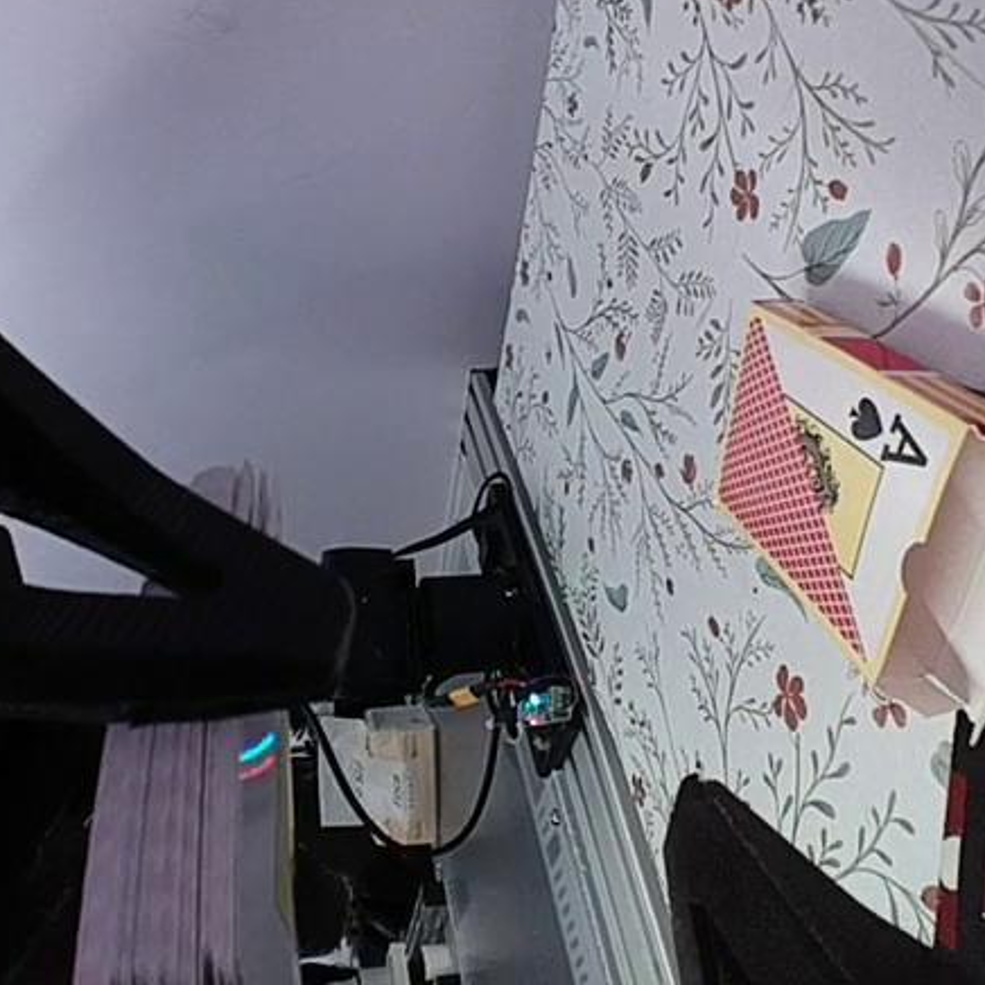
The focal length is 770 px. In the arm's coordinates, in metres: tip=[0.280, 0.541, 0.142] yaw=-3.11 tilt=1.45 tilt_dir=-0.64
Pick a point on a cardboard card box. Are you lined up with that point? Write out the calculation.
Cardboard card box: pixel (916, 511)
Going straight down, the gripper lands at: (421, 832)
Gap right in the image: about -0.017 m, after correcting for the viewing angle (in raw pixels, the point is right of the landing spot)
Gap up in the image: about 0.043 m
Image right, in the arm's axes = (cos(yaw), sin(yaw)) = (cos(-3.11), sin(-3.11)) = (-1.000, -0.032)
Image up, in the arm's axes = (-sin(yaw), cos(yaw)) = (0.032, -1.000)
Move = gap right * image right + gap up * image up = -0.017 * (-1.000, -0.032) + 0.043 * (0.032, -1.000) = (0.018, -0.042) m
Goal = tip + move = (0.280, 0.541) + (0.018, -0.042) = (0.298, 0.499) m
Length of the move = sqrt(0.018^2 + (-0.042)^2) = 0.046 m
Lined up (within 0.02 m)? 0.046 >= 0.02, so no
